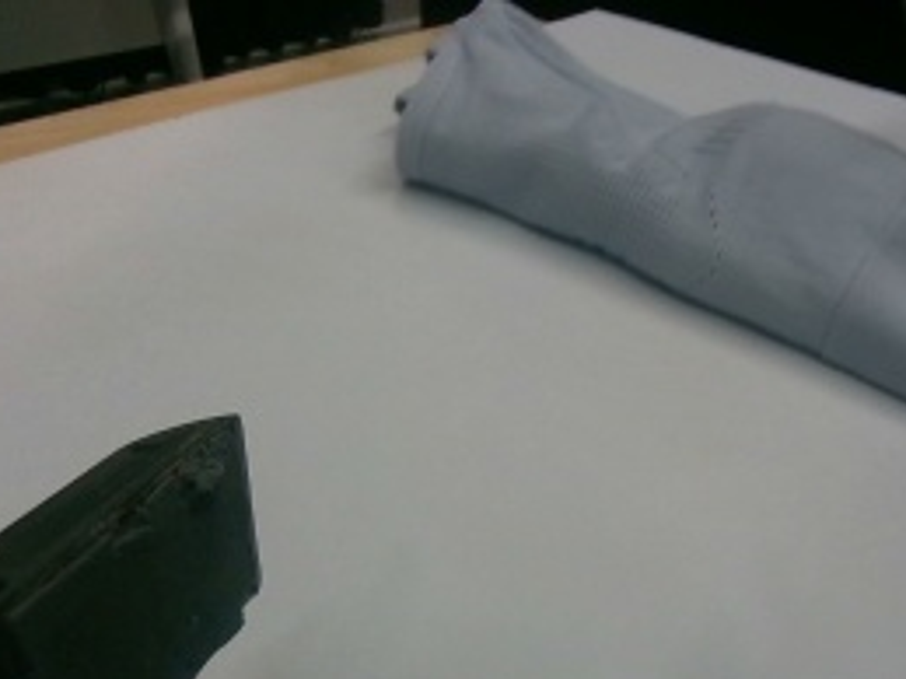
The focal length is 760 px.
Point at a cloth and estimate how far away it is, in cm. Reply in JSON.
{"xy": [774, 215], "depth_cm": 29.1}
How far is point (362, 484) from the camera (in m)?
0.226
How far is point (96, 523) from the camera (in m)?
0.067
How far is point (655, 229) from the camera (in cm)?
30.6
